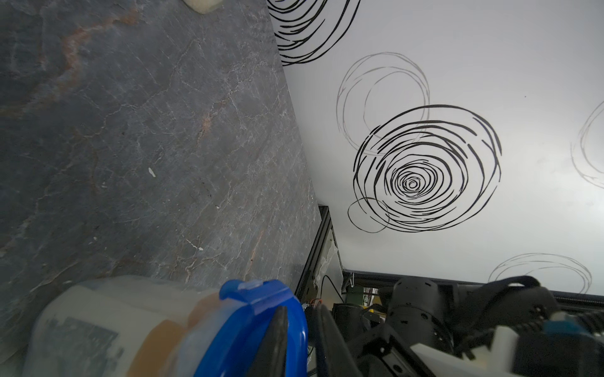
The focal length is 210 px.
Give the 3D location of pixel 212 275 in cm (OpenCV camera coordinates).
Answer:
(-10.1, 9.2, 24.4)

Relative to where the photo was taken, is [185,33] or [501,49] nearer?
[185,33]

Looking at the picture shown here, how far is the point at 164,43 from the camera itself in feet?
0.678

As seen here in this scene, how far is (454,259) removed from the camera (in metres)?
0.599

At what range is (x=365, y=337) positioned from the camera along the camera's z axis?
0.153 m

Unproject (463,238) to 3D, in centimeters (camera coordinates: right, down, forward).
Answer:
(43.2, 11.7, 55.5)

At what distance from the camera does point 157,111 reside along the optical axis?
0.644 ft

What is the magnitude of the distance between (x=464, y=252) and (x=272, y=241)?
546 mm

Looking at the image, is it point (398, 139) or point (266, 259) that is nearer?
point (266, 259)

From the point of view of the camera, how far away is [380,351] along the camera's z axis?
0.471 ft

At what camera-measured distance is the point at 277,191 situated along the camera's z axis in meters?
0.387

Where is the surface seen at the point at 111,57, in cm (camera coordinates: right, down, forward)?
(-14.9, -9.9, 16.6)

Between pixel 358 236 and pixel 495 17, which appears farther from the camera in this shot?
pixel 358 236

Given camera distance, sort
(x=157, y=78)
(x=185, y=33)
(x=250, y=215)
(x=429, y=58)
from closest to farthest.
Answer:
(x=157, y=78) < (x=185, y=33) < (x=250, y=215) < (x=429, y=58)

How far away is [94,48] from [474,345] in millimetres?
362

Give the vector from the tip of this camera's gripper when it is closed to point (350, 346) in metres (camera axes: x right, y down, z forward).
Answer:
(0.038, 0.060, 0.064)

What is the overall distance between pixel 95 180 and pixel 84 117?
0.042 m

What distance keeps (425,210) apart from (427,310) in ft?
1.374

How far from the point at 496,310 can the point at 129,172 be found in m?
0.317

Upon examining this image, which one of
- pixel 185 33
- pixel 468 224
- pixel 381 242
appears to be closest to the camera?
pixel 185 33

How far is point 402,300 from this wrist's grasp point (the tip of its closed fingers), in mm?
155

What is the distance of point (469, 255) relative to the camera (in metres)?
0.575

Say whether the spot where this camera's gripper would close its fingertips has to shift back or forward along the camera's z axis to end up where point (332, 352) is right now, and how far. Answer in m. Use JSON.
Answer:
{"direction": "back", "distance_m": 0.031}

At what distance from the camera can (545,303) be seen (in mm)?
156

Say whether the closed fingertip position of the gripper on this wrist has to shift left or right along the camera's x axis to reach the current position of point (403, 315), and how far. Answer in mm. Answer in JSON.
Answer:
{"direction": "right", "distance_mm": 92}

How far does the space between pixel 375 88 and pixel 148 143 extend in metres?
0.424

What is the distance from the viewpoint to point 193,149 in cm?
23.0
